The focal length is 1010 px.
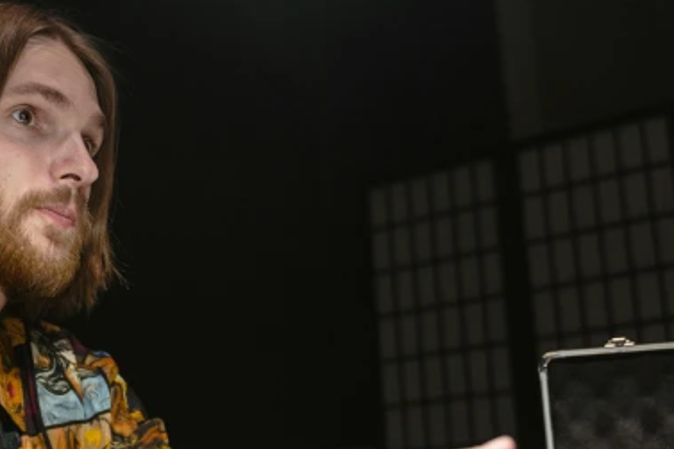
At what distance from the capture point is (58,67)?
1522mm

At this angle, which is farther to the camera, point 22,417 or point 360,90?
point 360,90

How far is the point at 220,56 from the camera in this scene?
2384 mm

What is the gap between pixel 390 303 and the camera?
287 cm

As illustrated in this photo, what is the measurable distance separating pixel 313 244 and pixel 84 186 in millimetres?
1123

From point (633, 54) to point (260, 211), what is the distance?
1040 millimetres

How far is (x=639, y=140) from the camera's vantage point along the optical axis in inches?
104

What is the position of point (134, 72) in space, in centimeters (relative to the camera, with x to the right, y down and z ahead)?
(-44, -33, 219)

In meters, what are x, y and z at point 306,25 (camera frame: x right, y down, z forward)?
(-0.08, -0.50, 2.63)

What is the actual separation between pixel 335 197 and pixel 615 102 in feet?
2.45

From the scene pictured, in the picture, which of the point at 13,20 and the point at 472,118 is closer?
the point at 13,20

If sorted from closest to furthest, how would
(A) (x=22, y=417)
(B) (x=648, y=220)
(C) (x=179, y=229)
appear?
(A) (x=22, y=417)
(C) (x=179, y=229)
(B) (x=648, y=220)

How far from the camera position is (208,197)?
90.4 inches

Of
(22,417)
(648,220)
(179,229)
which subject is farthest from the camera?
(648,220)

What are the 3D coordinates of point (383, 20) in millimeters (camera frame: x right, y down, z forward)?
(116, -528, 2712)

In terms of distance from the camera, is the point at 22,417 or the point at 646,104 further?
the point at 646,104

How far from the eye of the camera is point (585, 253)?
2673 mm

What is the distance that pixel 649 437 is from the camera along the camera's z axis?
177 cm

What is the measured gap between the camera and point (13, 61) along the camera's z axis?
1.47m

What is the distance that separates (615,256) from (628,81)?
45 centimetres

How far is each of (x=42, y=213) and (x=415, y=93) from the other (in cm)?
147

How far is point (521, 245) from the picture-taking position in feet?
8.97

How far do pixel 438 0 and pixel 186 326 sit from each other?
3.75 feet
